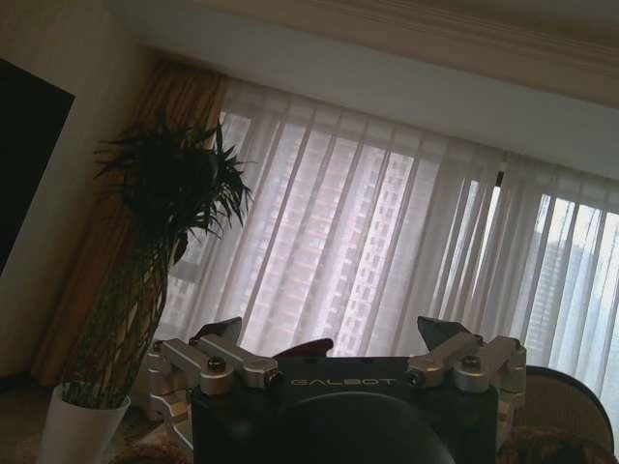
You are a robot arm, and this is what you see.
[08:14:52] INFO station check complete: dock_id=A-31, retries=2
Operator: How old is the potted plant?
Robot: The photo can't tell me how old the plant is.
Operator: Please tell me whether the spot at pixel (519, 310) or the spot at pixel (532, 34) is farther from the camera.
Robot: spot at pixel (519, 310)
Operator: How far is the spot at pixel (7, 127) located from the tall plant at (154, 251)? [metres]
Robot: 0.79
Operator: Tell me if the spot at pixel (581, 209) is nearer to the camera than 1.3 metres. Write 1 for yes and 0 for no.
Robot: 0
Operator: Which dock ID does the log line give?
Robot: A-31
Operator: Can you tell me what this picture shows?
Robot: It shows a tilted view of a dim room with a potted plant with braided stems, sheer curtains over windows looking out on tall buildings, and a robot gripper at the bottom.
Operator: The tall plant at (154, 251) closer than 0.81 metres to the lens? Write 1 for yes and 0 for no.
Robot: 0
